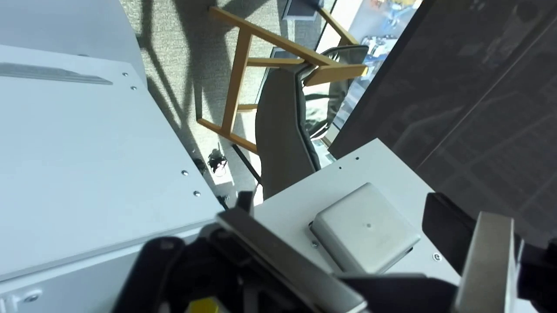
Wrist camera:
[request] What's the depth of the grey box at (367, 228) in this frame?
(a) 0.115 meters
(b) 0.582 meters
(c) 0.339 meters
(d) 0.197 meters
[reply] c
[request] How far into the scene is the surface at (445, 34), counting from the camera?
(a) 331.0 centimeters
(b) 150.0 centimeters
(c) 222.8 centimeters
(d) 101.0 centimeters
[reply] b
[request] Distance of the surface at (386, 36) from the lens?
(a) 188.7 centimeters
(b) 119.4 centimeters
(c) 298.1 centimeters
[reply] a
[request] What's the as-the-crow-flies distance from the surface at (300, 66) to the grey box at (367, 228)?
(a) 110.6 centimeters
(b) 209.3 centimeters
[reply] a
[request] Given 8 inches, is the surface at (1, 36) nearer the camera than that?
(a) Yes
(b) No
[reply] b
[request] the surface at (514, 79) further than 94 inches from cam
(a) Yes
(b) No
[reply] b
